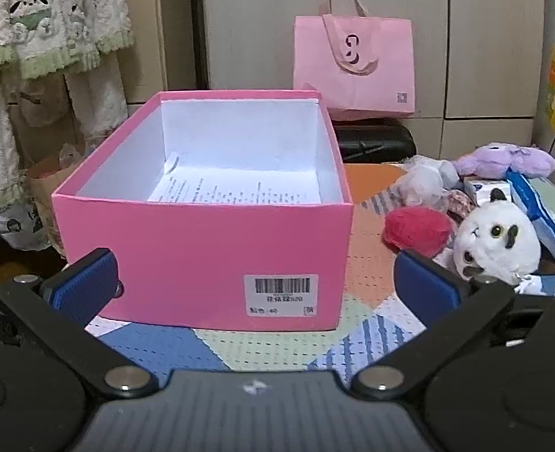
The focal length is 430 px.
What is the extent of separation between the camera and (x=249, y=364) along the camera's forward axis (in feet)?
0.96

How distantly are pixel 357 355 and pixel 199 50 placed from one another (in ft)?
3.82

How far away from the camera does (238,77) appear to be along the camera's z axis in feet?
3.83

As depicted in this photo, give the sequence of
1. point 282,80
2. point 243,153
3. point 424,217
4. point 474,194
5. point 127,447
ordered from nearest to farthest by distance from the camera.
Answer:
point 127,447, point 424,217, point 474,194, point 243,153, point 282,80

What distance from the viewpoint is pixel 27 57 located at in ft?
2.71

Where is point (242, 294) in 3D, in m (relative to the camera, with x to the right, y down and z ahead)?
(-0.024, 0.048, 0.301)

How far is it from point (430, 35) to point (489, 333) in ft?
4.00

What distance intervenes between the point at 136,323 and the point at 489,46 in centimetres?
123.4

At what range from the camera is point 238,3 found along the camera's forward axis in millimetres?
1060

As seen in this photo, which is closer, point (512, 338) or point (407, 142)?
point (512, 338)

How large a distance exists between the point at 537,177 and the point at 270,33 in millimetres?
893

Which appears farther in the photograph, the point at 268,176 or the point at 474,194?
the point at 268,176

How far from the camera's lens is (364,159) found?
1043 mm

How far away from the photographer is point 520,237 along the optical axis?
0.32 m

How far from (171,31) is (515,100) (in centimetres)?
113.4

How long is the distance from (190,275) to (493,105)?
1232 millimetres

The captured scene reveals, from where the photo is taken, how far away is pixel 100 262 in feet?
0.40

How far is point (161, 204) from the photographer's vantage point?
0.869 feet

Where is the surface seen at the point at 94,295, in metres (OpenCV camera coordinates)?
(-0.053, 0.022, 0.119)

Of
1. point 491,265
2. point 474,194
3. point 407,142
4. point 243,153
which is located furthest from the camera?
point 407,142

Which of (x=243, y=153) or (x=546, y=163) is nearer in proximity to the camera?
(x=546, y=163)

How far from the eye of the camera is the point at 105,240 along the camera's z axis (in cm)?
28.2

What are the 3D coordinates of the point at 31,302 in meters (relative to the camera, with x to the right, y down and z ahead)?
(-0.052, 0.019, 0.082)
